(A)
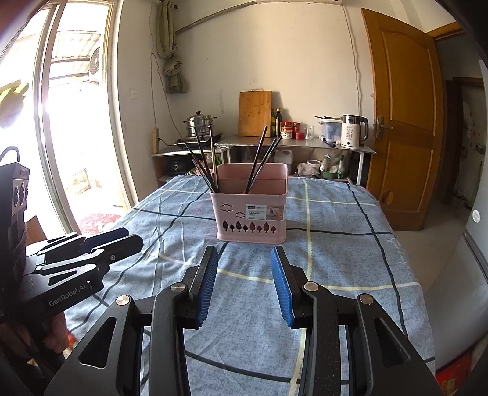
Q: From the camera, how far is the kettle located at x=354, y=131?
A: Around 1.05 m.
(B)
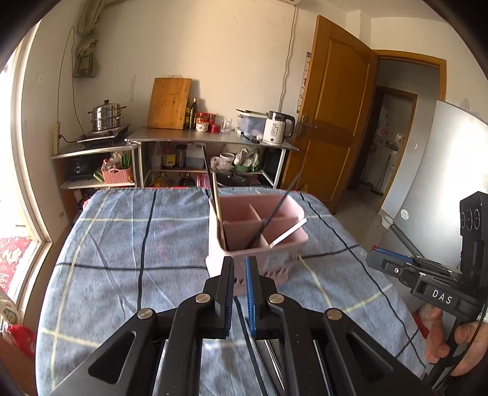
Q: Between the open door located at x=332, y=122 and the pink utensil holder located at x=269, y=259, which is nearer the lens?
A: The pink utensil holder.
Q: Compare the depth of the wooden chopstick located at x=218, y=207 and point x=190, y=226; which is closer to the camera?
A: The wooden chopstick located at x=218, y=207.
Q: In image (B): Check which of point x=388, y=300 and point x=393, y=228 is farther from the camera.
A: Point x=393, y=228.
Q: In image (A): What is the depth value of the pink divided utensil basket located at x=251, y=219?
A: Around 0.37 m.
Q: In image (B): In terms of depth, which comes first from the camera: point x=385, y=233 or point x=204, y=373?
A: Point x=204, y=373.
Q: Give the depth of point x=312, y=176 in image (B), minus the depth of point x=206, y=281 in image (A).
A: 1.55 m.
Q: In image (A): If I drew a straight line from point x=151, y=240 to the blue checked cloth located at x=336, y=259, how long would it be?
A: Around 0.40 m.
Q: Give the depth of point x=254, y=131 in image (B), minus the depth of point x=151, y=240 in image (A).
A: 0.99 m.
